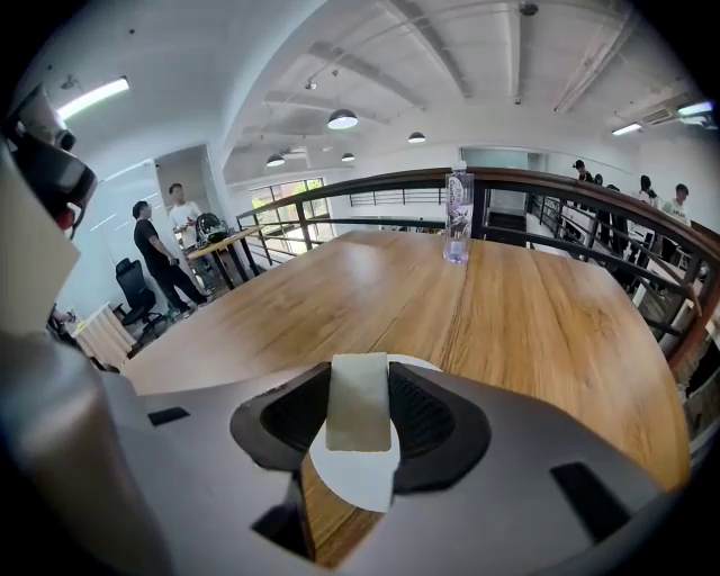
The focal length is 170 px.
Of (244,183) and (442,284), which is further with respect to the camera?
(244,183)

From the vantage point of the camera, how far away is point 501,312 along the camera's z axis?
22.7cm

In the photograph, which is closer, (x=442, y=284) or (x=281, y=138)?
(x=442, y=284)

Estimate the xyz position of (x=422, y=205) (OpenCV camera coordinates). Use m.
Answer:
(2.122, -2.745, 5.431)

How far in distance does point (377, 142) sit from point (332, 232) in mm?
3548

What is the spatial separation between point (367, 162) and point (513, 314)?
6768 mm

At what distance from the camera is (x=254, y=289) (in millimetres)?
411

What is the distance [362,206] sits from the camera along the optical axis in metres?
6.535

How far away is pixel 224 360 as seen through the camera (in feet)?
0.721

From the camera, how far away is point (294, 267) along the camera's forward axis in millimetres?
497

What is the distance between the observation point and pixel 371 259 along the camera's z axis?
46.0 centimetres

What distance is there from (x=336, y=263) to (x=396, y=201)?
624.4 cm

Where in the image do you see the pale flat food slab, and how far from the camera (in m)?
(358, 404), 0.085 m

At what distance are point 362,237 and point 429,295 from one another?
415 mm

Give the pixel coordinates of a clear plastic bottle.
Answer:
(456,217)

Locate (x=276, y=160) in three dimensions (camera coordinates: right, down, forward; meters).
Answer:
(-2.311, -3.374, 3.754)

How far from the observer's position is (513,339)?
18.2 cm

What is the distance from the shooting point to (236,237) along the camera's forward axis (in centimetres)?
143.2

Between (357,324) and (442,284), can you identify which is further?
(442,284)
